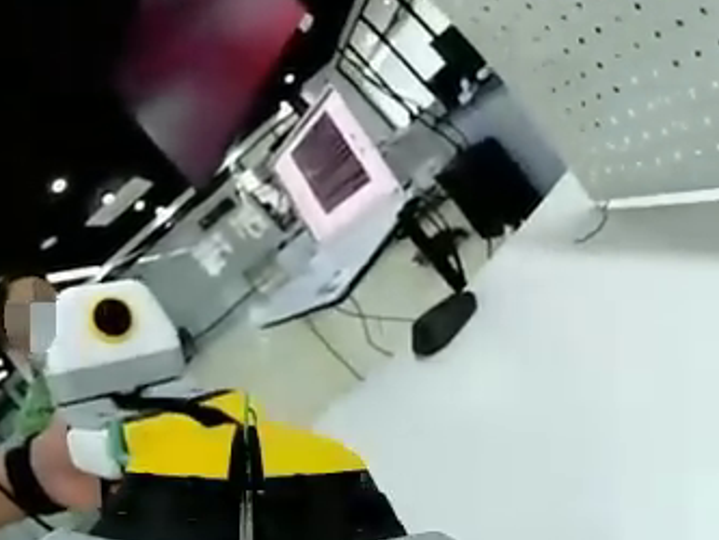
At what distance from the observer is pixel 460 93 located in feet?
8.961

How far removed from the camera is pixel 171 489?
72 mm

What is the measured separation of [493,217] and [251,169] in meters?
3.691

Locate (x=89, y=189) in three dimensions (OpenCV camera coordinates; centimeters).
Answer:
(-276.6, -80.6, 407.5)

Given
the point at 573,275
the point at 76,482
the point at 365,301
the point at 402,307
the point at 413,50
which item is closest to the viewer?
the point at 76,482

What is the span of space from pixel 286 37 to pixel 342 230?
1.444 ft

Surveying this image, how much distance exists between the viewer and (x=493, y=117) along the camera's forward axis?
92.27 inches

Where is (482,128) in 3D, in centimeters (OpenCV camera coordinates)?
(73.6, -77.6, 248.3)

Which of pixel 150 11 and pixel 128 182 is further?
pixel 128 182

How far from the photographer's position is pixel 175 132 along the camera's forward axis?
928mm

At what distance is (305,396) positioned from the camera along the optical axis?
10.051ft

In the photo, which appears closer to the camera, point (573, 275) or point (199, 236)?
point (573, 275)

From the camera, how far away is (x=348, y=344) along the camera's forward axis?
3308 mm

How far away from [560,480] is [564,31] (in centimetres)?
34.4

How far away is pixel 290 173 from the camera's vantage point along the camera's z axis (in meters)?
1.001

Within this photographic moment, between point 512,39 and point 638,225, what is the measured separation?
0.724 feet

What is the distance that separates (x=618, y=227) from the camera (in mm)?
428

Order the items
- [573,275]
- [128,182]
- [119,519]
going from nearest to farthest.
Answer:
[119,519] → [573,275] → [128,182]

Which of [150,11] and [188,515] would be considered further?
[150,11]

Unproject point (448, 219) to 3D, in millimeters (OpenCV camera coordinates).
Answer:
(775, -419, 3907)

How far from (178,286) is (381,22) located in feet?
14.073

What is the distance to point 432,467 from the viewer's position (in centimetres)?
36.1

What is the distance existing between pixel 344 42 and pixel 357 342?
4.440 m
